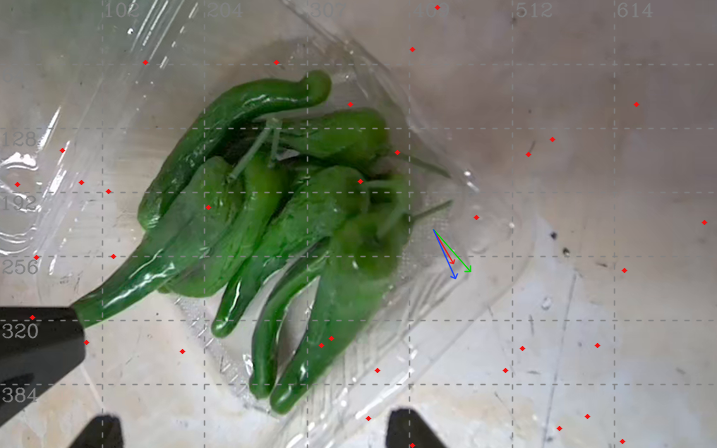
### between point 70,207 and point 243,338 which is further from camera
Point 70,207 is deeper.

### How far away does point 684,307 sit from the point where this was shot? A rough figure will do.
Somewhere near 0.17 m.

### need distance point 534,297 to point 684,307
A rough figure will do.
0.04 m

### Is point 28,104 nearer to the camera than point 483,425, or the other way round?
That's point 483,425.

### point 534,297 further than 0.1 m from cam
Yes.

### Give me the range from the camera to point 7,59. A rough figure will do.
Around 0.27 m.

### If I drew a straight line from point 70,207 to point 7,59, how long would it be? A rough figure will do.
Around 0.11 m.

